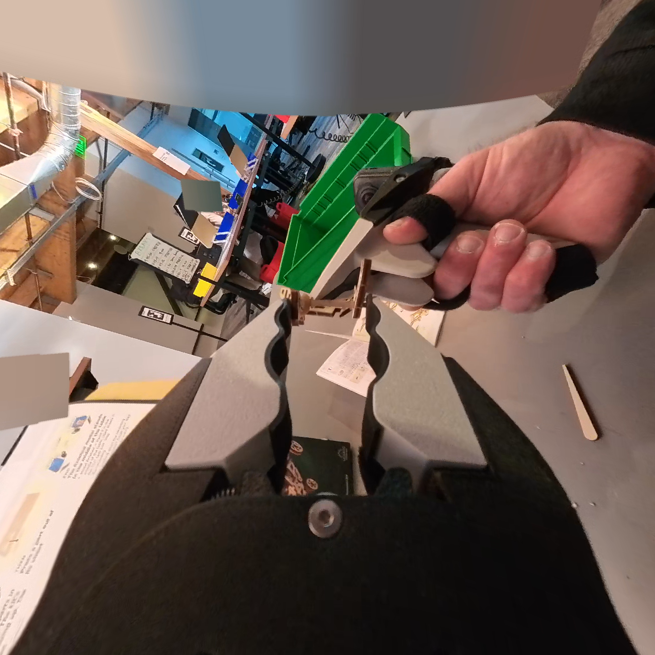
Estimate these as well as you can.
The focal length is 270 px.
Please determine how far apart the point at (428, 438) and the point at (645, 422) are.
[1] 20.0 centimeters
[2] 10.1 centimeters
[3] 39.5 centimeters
1
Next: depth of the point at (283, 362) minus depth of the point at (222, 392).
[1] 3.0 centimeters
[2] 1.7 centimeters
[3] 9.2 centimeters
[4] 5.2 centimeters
1
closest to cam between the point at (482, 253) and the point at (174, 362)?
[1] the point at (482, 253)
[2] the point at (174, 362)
1
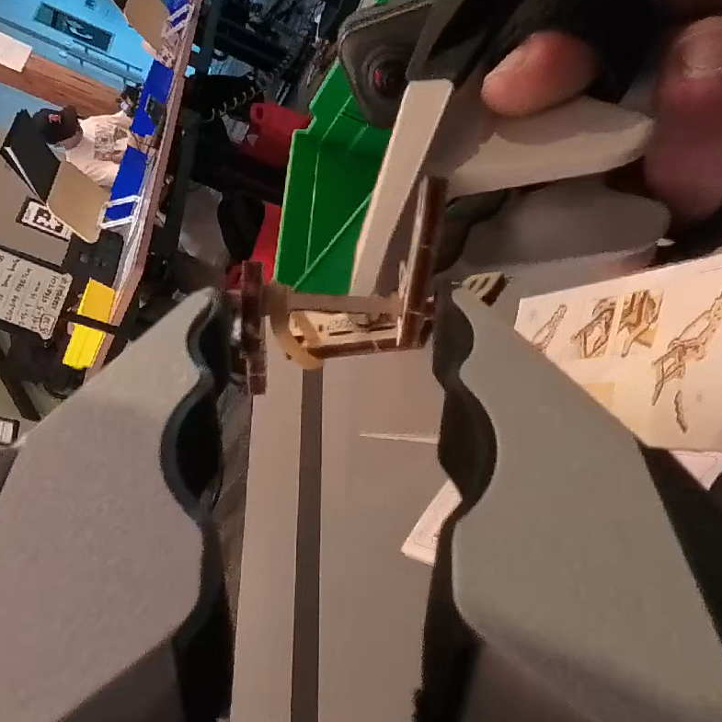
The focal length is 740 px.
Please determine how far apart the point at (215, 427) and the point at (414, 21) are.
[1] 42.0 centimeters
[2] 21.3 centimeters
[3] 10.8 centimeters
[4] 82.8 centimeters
2
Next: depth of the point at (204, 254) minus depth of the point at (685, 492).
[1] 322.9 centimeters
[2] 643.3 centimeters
1
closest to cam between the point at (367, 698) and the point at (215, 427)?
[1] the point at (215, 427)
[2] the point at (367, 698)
1
